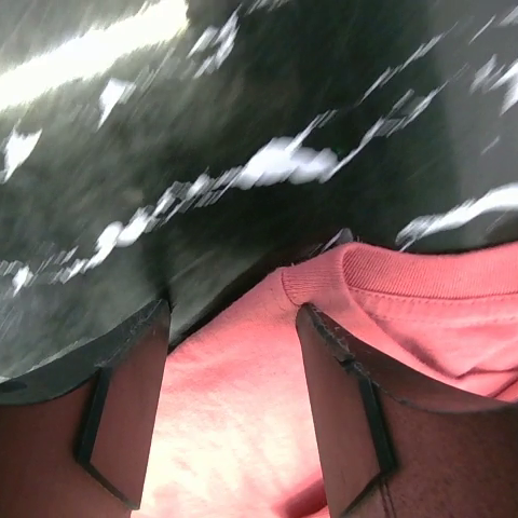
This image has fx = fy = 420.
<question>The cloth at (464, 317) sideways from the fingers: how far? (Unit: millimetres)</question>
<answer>Right: 79 millimetres</answer>
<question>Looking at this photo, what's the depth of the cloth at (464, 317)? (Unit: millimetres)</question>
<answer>143 millimetres</answer>
